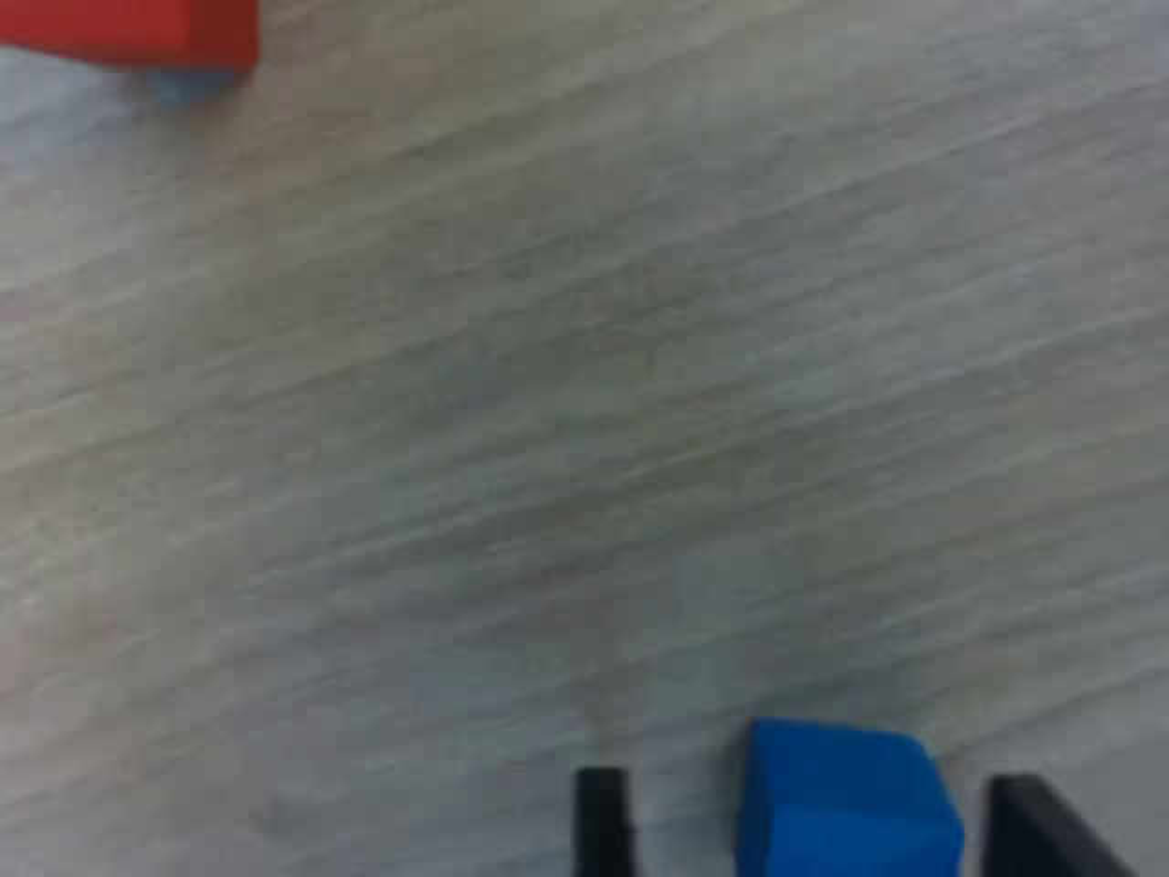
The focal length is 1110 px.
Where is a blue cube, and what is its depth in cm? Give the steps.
Pixel: (842, 803)
Edges: (744, 798), (948, 798)
Span in pixels = 948 - 744 = 204 px
Physical span ≈ 2.8 cm
Distance from the camera = focal length · physical span / span in pixels = 1110 · 2.8 / 204 = 15.2 cm
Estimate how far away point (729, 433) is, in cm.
16.0
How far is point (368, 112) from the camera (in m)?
0.150
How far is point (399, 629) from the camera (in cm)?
16.9
